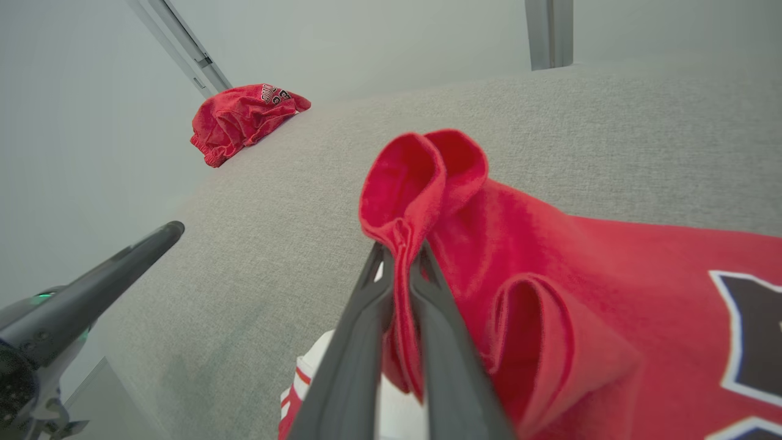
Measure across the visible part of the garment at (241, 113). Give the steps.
Actual size ≈ 20.4 cm
Endpoints: (194, 145), (280, 89)
Size in the image = √((280 - 194)² + (145 - 89)²) = 103 px
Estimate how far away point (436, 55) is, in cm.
66.9
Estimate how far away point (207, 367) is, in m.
0.24
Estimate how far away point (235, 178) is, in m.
0.46
